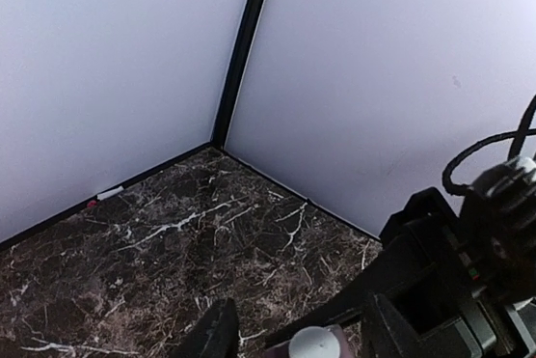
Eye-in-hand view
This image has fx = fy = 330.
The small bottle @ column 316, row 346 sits 1.3 centimeters from the gripper's fingertips.
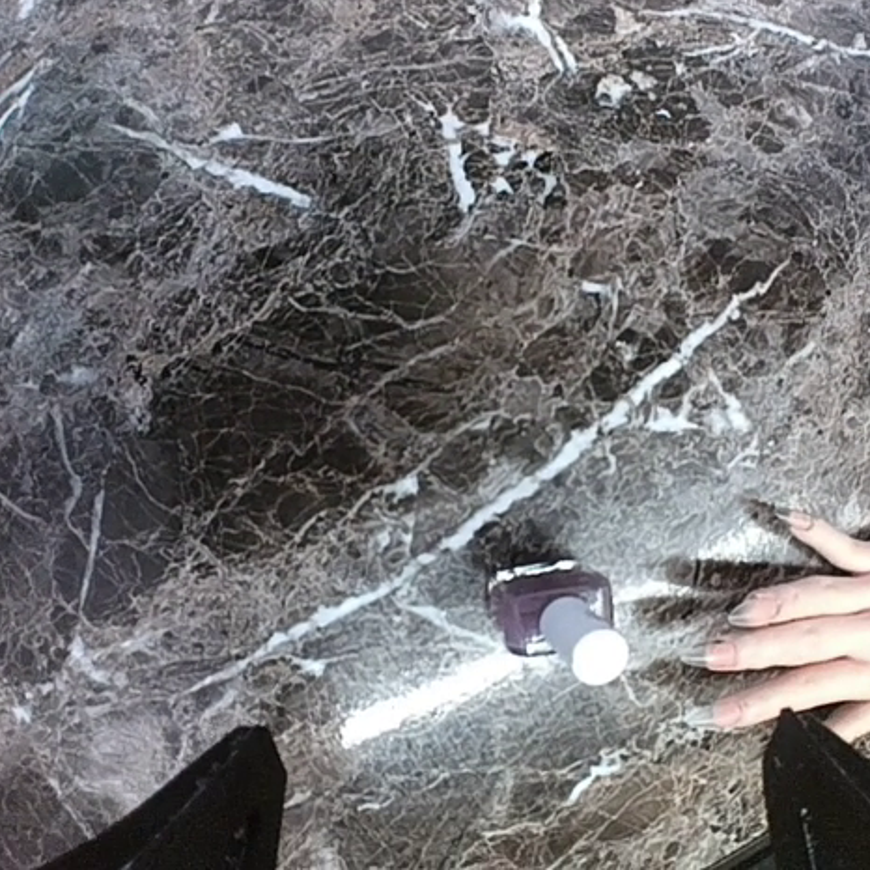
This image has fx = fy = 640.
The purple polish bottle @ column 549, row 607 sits 9.1 centimeters from the gripper's fingertips.
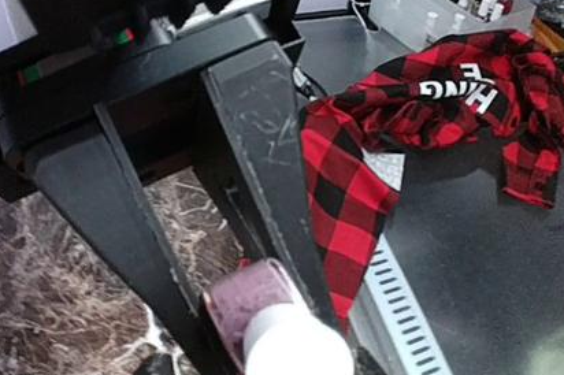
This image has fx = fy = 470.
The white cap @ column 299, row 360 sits 3.7 centimeters from the gripper's fingertips.
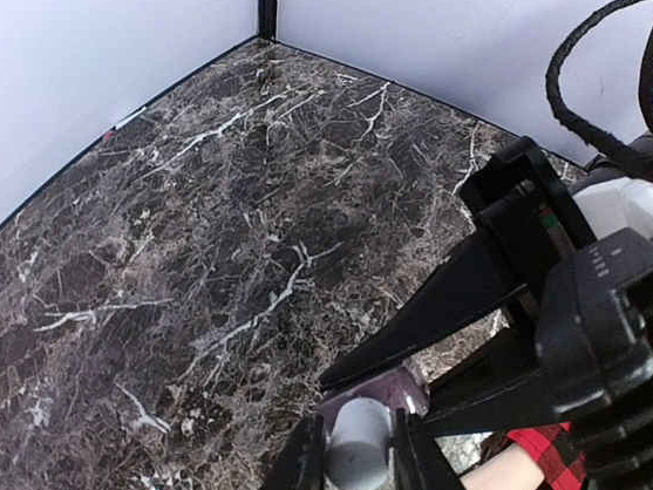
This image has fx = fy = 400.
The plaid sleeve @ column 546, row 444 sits 29.1 centimeters from the gripper's fingertips.
